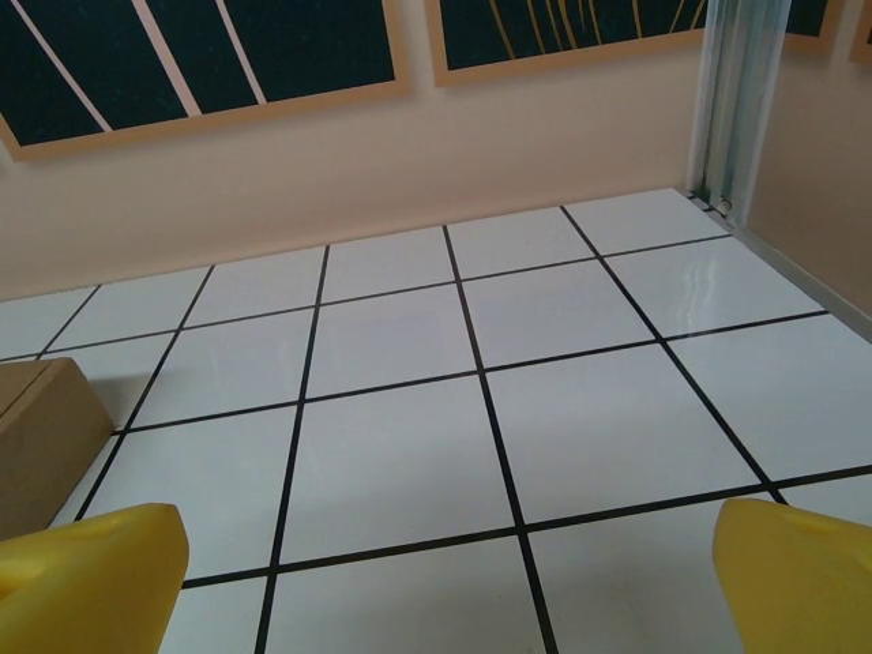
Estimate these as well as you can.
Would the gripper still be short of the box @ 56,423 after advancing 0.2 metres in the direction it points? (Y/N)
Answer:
N
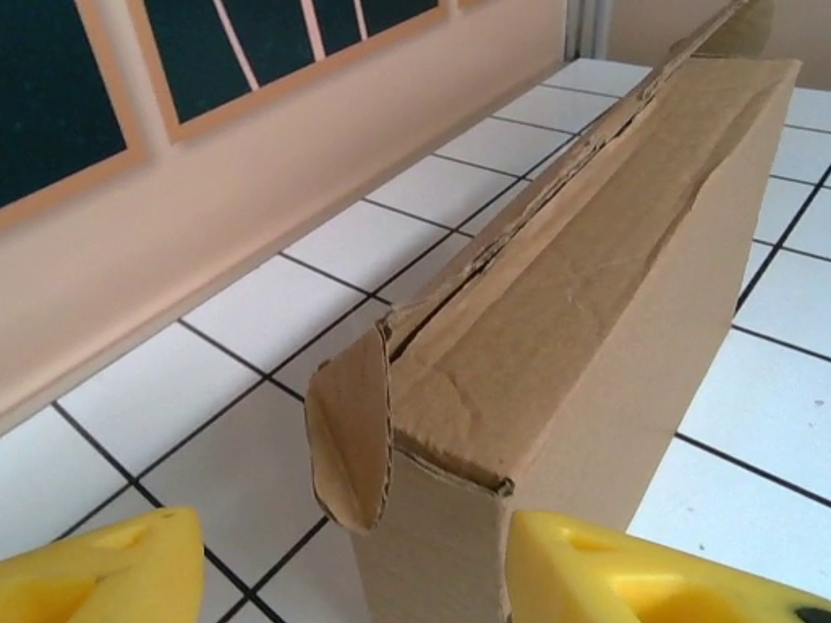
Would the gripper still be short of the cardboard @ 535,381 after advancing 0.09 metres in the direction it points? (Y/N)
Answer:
N
